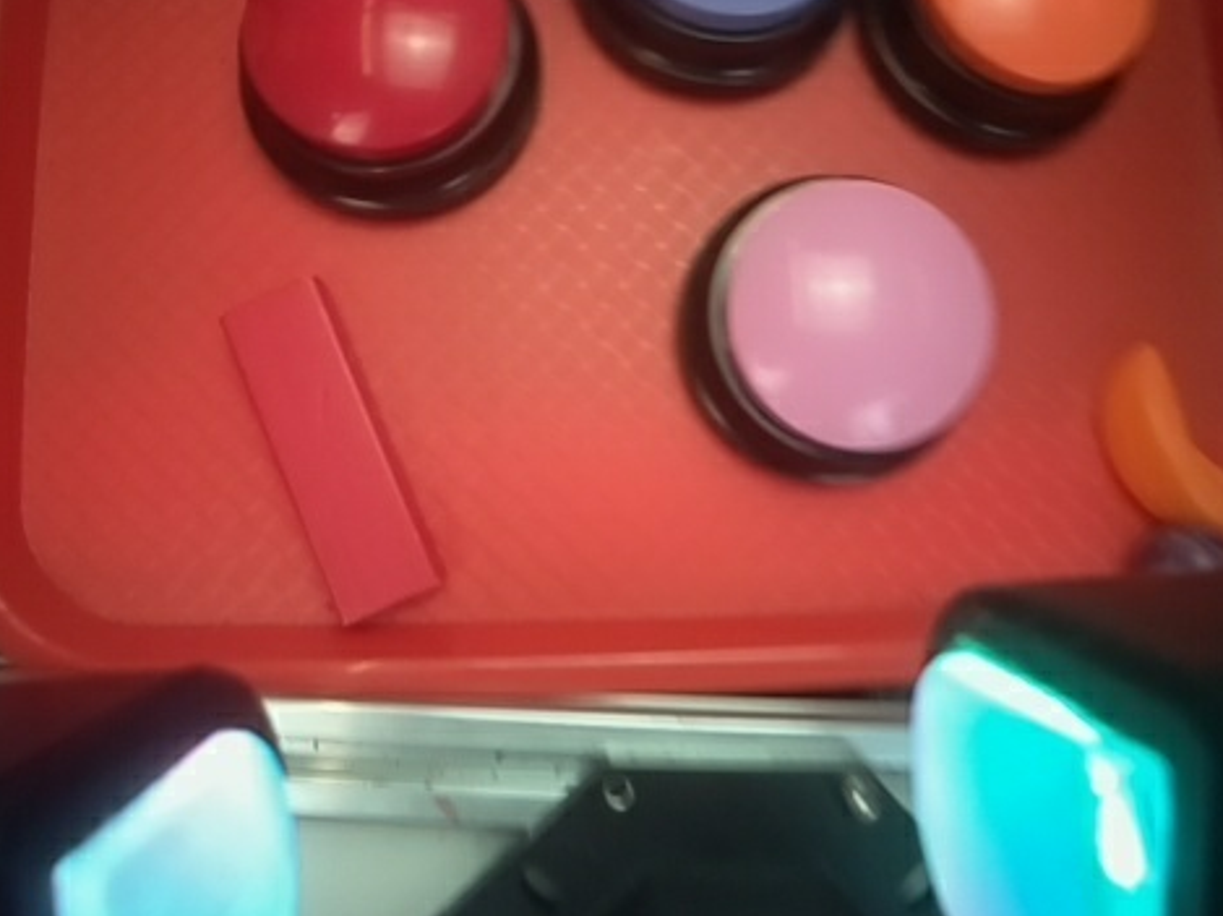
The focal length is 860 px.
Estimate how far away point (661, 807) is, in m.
0.22
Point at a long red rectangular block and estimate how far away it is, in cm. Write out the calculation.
Location: (329, 450)
Edge pixels: (267, 293), (393, 605)
Size in the image = sqrt((393 - 267)^2 + (605 - 293)^2) = 336 px
Actual size ≈ 9.6 cm
Distance from the camera = focal length * actual size / size in the image = 860 * 9.6 / 336 = 24.6 cm
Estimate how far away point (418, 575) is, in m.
0.24
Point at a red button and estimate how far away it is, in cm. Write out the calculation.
Location: (384, 43)
Edge pixels: (241, 37), (515, 37)
Size in the image = 515 - 241 = 274 px
Actual size ≈ 7.7 cm
Distance from the camera = focal length * actual size / size in the image = 860 * 7.7 / 274 = 24.2 cm
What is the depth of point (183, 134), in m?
0.26
